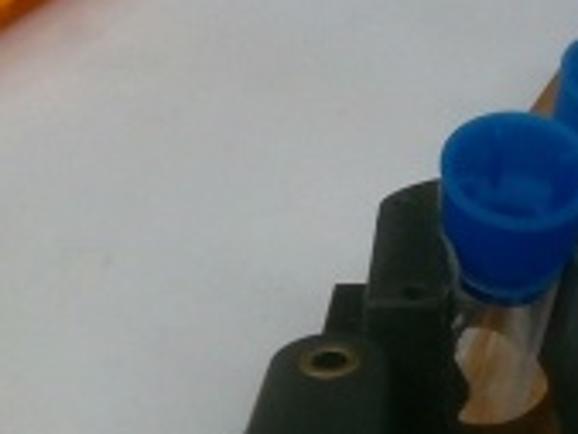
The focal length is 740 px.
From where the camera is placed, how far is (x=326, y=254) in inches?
9.34

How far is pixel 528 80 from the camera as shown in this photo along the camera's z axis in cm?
27.8

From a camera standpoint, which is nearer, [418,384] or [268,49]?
[418,384]

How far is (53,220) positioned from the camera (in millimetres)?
264

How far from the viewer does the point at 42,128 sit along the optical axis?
0.974 ft

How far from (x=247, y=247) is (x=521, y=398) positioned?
0.16 meters

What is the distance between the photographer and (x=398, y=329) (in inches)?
2.89

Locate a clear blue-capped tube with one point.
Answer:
(514,210)

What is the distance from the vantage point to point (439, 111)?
27.3 cm

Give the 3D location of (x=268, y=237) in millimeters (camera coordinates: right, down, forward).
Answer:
(-6, 7, 246)

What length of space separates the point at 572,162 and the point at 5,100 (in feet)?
0.91

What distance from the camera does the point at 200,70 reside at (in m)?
0.31

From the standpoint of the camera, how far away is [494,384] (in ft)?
0.28

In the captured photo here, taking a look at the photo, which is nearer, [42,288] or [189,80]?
[42,288]

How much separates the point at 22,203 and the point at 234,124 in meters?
0.08

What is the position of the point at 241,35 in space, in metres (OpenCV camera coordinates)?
(-0.019, -0.076, 0.320)

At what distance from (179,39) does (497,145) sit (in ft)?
0.87

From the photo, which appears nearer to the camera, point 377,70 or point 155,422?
point 155,422
